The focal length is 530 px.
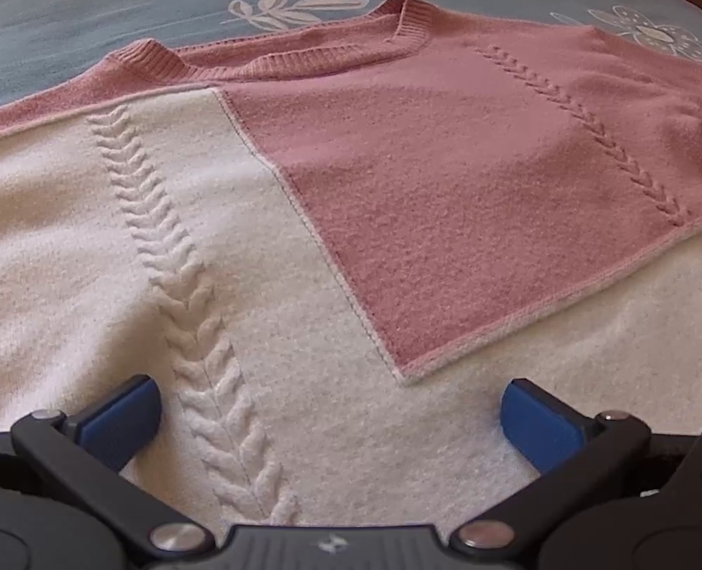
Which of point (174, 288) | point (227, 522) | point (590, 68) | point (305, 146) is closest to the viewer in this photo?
point (227, 522)

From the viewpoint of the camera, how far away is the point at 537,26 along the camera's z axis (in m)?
0.37

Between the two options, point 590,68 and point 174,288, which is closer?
point 174,288

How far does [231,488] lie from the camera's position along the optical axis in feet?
0.43

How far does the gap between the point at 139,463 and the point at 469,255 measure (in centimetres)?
13.4

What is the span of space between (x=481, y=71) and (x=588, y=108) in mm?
72

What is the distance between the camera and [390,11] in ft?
1.20

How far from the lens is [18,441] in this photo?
7.9 centimetres

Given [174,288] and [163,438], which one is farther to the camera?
[174,288]

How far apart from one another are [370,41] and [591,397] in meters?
0.27

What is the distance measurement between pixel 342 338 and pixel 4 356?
0.11 m

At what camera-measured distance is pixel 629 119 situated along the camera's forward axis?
283mm

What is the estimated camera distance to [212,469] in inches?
5.30

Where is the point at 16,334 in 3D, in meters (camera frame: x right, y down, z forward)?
(-0.113, 0.018, 0.152)

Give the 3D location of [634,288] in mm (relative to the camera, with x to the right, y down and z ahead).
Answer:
(116, 3, 192)

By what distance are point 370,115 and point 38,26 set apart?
0.31 meters

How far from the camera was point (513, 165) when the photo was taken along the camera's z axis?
229 millimetres

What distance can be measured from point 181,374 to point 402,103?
185mm

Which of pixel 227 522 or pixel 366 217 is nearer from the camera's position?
pixel 227 522

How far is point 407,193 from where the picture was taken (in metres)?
0.21

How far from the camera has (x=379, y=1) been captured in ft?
1.31

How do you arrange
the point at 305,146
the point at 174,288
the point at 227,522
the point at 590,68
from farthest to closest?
the point at 590,68
the point at 305,146
the point at 174,288
the point at 227,522

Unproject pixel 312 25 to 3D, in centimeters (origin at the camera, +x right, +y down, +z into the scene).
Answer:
(-2.7, -18.7, 34.7)
